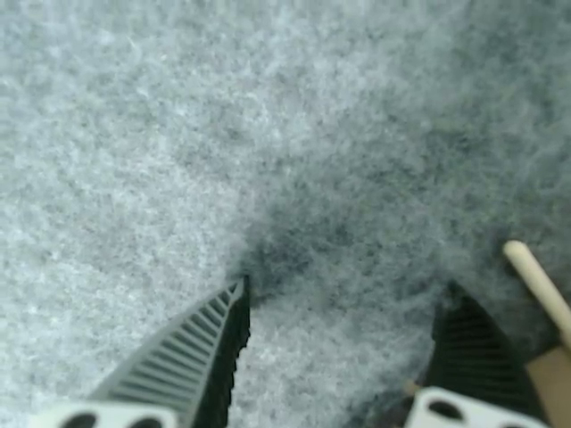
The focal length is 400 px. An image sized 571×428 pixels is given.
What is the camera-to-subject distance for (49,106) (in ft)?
0.326

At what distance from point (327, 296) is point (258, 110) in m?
0.056

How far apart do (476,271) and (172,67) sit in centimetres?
9.7

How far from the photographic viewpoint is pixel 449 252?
11.2 cm

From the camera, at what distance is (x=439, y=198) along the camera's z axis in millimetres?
107

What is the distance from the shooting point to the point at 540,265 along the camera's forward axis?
0.112 meters

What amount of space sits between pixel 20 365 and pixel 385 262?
11.6cm

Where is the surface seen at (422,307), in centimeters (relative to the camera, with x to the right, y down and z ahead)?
(4.2, 2.8, 11.7)

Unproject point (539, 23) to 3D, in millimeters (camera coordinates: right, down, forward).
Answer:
(62, -43, 95)

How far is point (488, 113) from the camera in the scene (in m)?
0.101

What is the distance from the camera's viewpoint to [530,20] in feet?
0.310

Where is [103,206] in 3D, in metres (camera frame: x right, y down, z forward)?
(-0.046, -0.001, 0.108)

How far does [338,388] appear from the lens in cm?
12.7

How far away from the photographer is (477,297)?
0.379ft

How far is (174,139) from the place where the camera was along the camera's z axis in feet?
0.336

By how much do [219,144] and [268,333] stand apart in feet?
0.189

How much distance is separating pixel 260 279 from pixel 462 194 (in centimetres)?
5.9

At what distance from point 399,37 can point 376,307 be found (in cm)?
7.2
